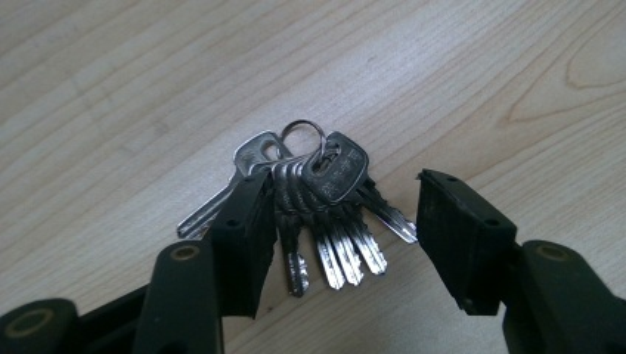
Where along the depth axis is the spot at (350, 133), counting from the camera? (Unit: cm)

About 12.3 centimeters

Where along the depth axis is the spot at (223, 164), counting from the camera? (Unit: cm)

About 12.3 centimeters

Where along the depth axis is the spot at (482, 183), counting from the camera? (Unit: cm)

About 12.2 centimeters

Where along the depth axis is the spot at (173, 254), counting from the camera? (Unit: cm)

About 6.6 centimeters

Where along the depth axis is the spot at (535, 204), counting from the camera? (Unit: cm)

About 12.1 centimeters

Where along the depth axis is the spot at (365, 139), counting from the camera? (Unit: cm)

About 12.3 centimeters

